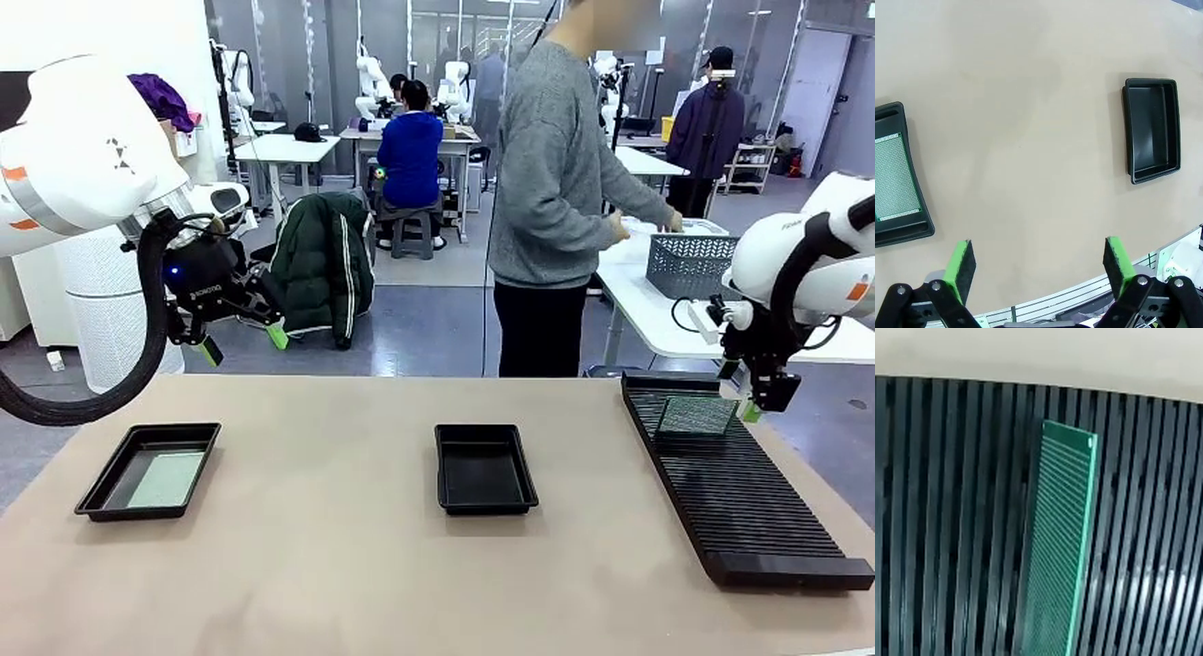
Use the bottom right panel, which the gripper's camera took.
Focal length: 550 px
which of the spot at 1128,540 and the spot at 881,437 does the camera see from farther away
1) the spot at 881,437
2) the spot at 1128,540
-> 2
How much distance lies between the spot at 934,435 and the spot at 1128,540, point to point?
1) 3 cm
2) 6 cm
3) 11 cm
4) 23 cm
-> 3
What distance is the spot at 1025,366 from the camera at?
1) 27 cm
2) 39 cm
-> 1
